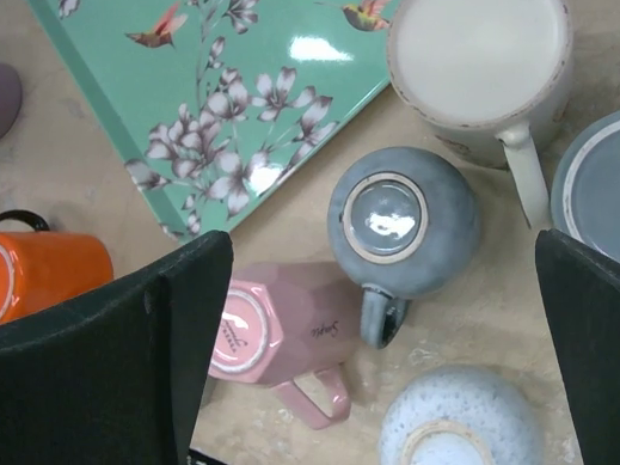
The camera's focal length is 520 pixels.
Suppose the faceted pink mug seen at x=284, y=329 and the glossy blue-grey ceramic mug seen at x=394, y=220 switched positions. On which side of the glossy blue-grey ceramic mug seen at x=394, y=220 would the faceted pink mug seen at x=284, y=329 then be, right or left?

Right

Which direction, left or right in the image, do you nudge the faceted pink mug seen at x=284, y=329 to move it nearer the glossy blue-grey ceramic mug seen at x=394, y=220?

Right

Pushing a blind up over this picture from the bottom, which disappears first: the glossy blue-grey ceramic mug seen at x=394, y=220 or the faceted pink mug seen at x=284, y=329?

The faceted pink mug

